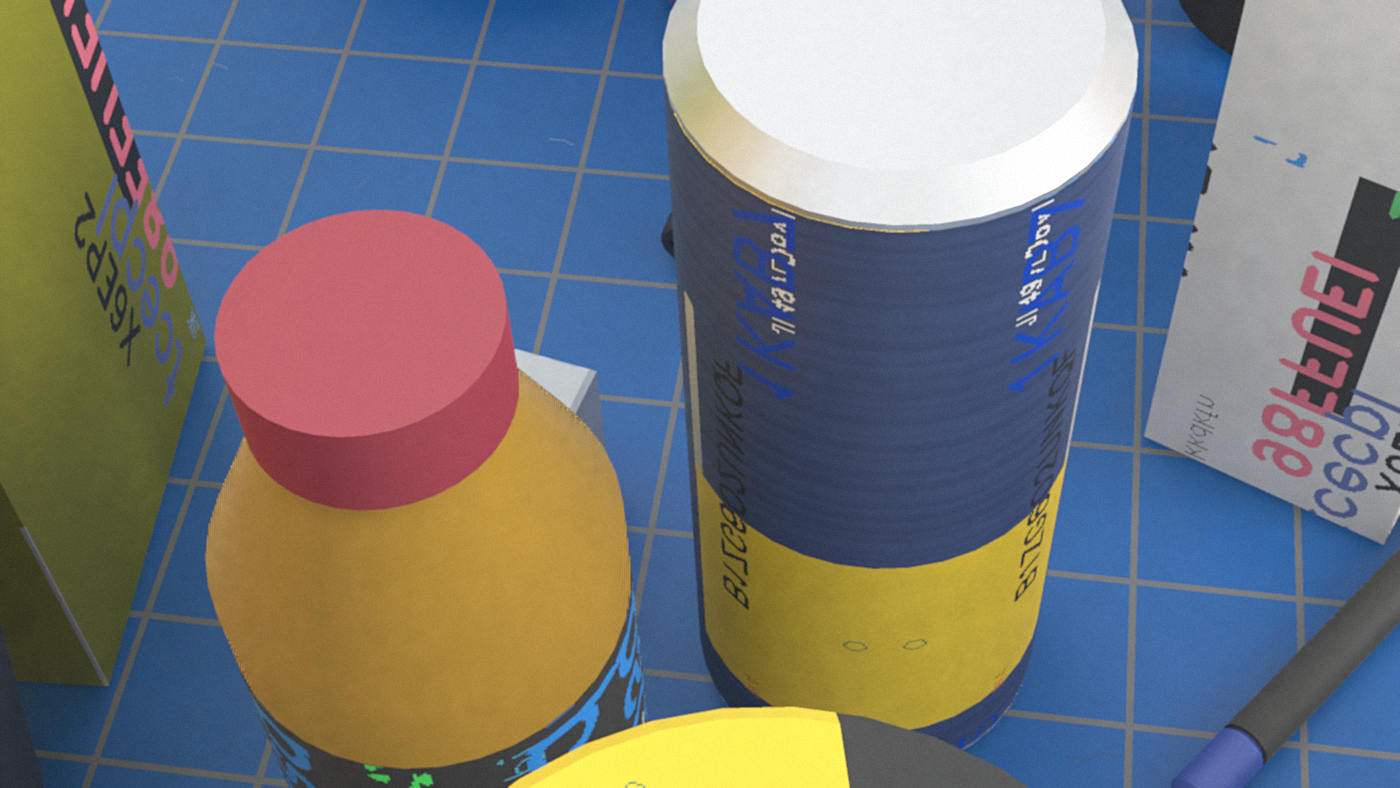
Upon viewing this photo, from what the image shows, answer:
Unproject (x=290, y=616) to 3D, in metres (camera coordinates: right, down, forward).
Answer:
(-0.045, 0.024, 0.228)

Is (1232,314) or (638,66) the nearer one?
(1232,314)

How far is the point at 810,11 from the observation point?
0.761ft

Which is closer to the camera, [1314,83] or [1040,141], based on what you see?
[1040,141]

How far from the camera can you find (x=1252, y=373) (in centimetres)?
33.2

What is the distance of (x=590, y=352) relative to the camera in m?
0.375

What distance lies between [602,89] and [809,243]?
0.653ft

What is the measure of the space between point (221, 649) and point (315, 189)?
0.101 meters

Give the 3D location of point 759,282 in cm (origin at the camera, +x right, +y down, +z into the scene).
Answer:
(0.7, -1.2, 23.4)

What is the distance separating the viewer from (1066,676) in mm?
332

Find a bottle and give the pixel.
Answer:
[412,521]

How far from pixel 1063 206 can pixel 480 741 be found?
3.50 inches

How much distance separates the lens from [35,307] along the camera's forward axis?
0.299 meters

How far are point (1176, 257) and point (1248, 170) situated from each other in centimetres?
8.3

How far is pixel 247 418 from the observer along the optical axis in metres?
0.211

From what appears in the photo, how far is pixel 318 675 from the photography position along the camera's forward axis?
0.230 m

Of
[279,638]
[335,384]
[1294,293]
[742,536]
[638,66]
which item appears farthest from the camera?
[638,66]

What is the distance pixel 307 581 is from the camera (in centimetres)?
22.5
